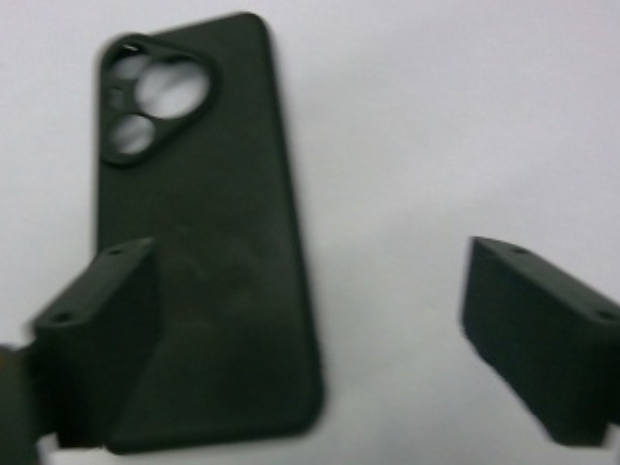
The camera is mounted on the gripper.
<question>nearer the camera? point (175, 345) or point (231, 61)</question>
<answer>Point (175, 345), it seems.</answer>
<question>Give me the depth of the case at (200, 221). In centimetres, please.</question>
<answer>The depth is 15.5 cm.</answer>
<question>How far does the camera sit from point (192, 217), in centimetres?</question>
<answer>Around 15.6 cm.</answer>
<question>Depth of point (340, 105) from the viewer, in centimetres?</question>
<answer>Point (340, 105) sits about 16.9 cm away.</answer>
<question>camera to point (553, 405) distance pls
In centimetres, please.</question>
<answer>Around 7.4 cm.</answer>
<question>Point (338, 434): less than 6 cm from camera?</question>
<answer>no</answer>
<question>Distance of point (332, 179) from the lens, in centimetres?</question>
<answer>15.9 cm.</answer>
